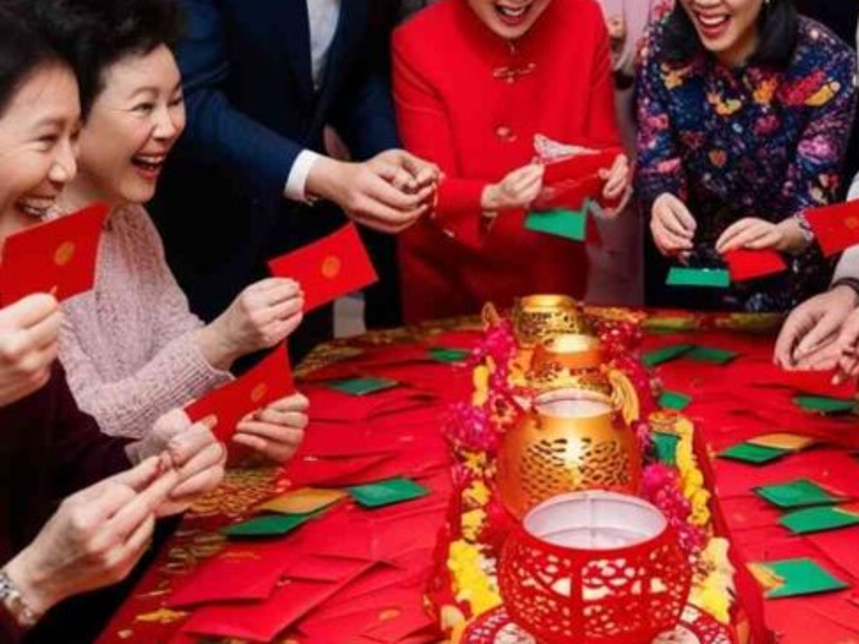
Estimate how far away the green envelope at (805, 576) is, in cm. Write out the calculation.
Edges: (763, 591), (846, 582)
Physical size ≈ 7.4 cm
Apparent size = sqrt((846 - 763)^2 + (591 - 582)^2) = 83 px
Focal length ≈ 1480 px
Distance from the camera = focal length * physical size / apparent size = 1480 * 7.4 / 83 = 132.0 cm
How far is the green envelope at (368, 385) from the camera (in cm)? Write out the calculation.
Edges: (327, 386), (400, 386)
Physical size ≈ 9.7 cm
Apparent size = 400 - 327 = 73 px
Distance from the camera = focal length * physical size / apparent size = 1480 * 9.7 / 73 = 196.7 cm
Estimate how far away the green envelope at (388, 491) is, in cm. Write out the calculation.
Edges: (352, 500), (424, 485)
Physical size ≈ 7.8 cm
Apparent size = sqrt((424 - 352)^2 + (500 - 485)^2) = 74 px
Distance from the camera = focal length * physical size / apparent size = 1480 * 7.8 / 74 = 156.0 cm
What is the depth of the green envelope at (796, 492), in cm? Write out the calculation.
Edges: (754, 491), (839, 499)
Physical size ≈ 8.7 cm
Apparent size = sqrt((839 - 754)^2 + (499 - 491)^2) = 85 px
Distance from the camera = focal length * physical size / apparent size = 1480 * 8.7 / 85 = 151.5 cm
